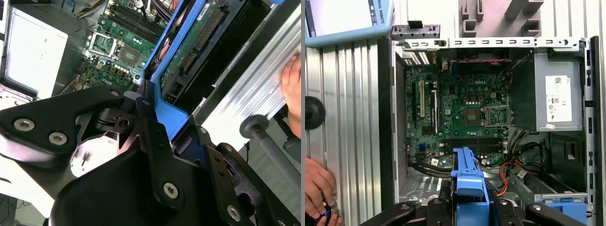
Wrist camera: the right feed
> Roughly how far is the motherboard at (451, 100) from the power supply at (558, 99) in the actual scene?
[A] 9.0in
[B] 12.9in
[A]
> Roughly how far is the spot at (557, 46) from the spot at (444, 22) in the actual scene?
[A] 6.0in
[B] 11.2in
[B]
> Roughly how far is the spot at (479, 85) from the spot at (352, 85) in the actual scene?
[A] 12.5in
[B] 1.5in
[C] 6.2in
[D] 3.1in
[A]
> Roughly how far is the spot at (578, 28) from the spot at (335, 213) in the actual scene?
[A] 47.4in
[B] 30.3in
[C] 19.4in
[B]
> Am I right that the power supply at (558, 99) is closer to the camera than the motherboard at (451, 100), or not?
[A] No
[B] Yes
[B]
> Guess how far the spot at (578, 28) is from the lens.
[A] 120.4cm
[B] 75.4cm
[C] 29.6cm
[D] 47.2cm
[D]
